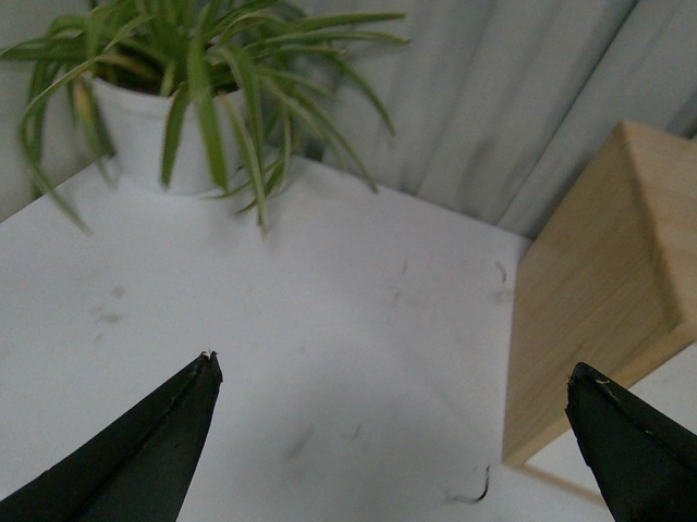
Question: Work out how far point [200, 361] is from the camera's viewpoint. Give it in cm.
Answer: Looks like 9.3 cm.

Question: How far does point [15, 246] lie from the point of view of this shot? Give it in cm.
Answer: Looks like 41.6 cm.

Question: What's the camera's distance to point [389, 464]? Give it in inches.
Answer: Point [389, 464] sits about 13.5 in away.

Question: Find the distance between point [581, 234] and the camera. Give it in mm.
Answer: Somewhere near 382 mm.

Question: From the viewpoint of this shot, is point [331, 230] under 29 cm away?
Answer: no

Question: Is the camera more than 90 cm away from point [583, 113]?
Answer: no

